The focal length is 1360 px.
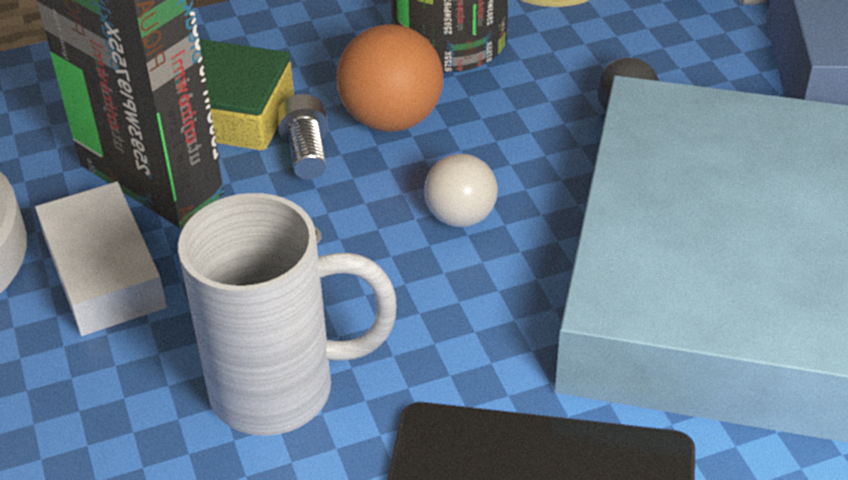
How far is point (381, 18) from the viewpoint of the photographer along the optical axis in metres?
0.951

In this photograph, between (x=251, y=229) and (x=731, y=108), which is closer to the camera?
(x=251, y=229)

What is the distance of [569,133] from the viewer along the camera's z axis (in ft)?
2.825

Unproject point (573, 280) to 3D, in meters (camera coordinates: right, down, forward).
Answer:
(0.077, 0.021, 0.702)

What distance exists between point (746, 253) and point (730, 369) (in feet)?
0.242

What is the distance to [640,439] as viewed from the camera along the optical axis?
68.3 cm

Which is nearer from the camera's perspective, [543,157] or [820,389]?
[820,389]

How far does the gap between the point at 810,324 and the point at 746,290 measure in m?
0.037

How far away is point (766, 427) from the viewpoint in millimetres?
695

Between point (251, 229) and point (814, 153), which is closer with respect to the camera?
point (251, 229)

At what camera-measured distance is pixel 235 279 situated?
70.0 centimetres

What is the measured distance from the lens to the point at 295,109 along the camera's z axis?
2.739 feet

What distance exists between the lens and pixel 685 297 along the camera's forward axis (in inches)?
27.24

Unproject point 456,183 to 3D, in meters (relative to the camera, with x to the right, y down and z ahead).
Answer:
(0.019, -0.032, 0.773)

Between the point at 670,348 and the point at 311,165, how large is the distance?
0.852 feet

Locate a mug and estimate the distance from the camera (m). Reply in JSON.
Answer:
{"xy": [272, 320], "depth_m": 0.639}

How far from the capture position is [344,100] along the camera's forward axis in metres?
0.839

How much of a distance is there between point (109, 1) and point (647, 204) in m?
0.306
